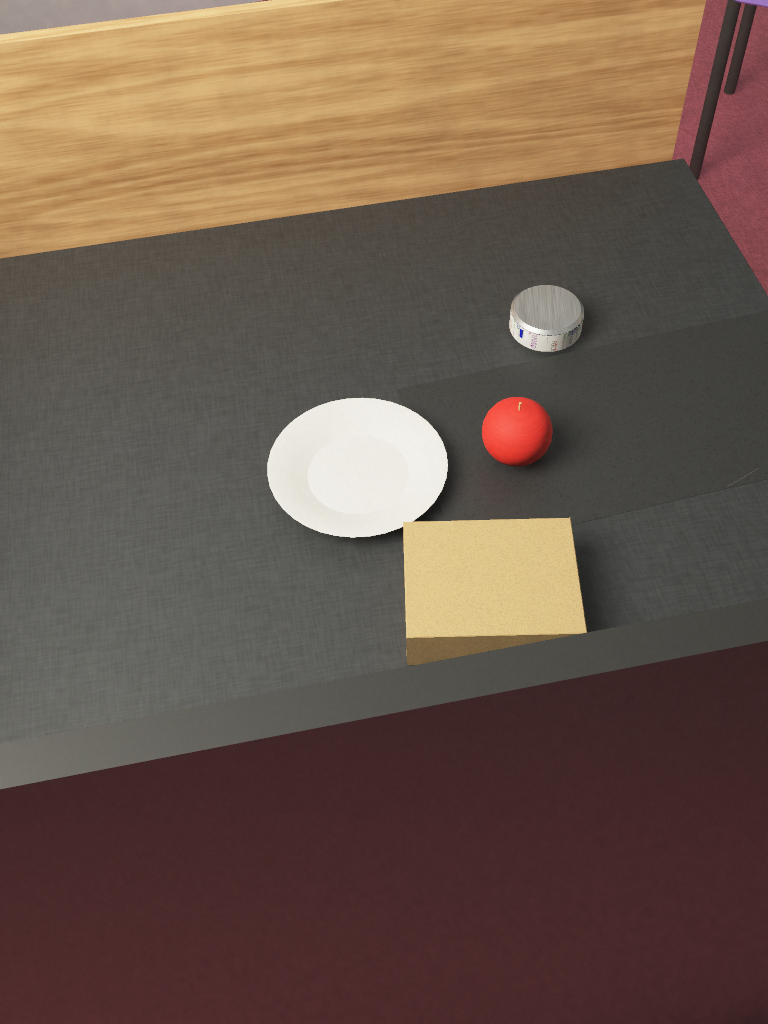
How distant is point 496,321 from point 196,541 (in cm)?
45.7

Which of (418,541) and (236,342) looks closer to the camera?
(418,541)

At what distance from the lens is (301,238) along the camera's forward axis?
1.416 meters

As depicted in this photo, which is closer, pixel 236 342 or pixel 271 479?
pixel 271 479

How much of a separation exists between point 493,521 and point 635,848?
46.2 cm

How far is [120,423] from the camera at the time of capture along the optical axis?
4.035ft

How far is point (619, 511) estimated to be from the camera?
1138mm

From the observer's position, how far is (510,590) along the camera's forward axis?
1.022 meters

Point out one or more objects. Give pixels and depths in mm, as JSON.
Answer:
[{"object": "can", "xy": [546, 318], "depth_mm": 1265}, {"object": "plate", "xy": [357, 467], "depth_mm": 1177}]

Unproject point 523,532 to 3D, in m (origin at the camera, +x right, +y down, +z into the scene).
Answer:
(0.135, 0.020, 1.061)

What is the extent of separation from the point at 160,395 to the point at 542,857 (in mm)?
787

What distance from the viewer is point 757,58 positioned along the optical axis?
112.86 inches

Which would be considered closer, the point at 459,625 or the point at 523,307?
the point at 459,625

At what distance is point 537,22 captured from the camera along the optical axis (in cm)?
135.7

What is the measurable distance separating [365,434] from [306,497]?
4.25 inches

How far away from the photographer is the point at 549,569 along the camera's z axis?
103.5cm

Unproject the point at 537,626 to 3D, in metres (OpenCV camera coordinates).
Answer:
(0.140, 0.104, 0.998)

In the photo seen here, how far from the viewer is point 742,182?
100.61 inches
